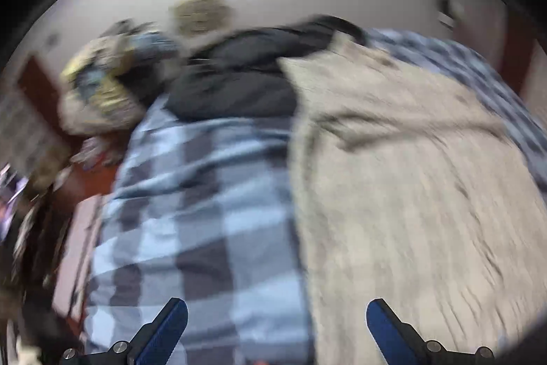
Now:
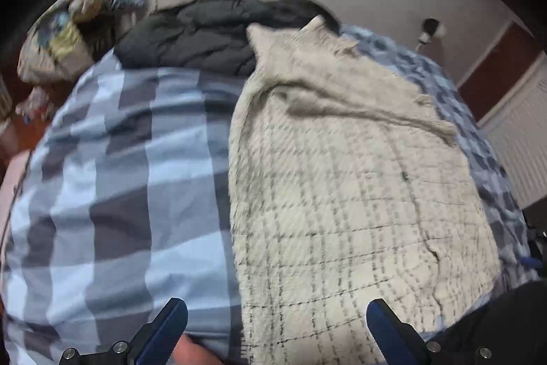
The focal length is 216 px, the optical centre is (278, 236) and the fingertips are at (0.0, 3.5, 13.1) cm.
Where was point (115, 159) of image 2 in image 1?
[190, 211]
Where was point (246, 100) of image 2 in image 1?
[300, 142]
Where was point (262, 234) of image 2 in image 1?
[332, 272]
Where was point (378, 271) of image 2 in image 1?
[442, 295]
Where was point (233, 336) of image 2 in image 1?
[309, 364]
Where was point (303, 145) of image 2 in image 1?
[361, 179]
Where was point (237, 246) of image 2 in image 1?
[310, 284]
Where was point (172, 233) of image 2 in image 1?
[252, 276]
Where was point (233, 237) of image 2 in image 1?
[306, 277]
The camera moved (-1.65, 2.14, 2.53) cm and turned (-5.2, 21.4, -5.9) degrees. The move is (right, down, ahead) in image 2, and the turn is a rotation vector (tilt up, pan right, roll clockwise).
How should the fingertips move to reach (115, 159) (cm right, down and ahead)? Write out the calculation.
In image 1: (190, 211)
Lens distortion: too large to triangulate
Depth ~ 21.1 cm
Right of the camera ~ -21.7 cm
Down from the camera ~ -10.3 cm
Offset = (right, down, depth) - fingertips = (-21.7, -10.3, 21.1) - (0.0, 3.5, 13.1) = (-21.7, -13.8, 8.0) cm
Between the fingers? no
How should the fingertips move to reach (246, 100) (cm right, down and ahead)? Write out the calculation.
In image 1: (300, 142)
Lens distortion: too large to triangulate
Depth ~ 25.1 cm
Right of the camera ~ -4.5 cm
Down from the camera ~ -18.7 cm
Offset = (right, down, depth) - fingertips = (-4.5, -18.7, 25.1) - (0.0, 3.5, 13.1) = (-4.5, -22.2, 12.0) cm
Between the fingers? no
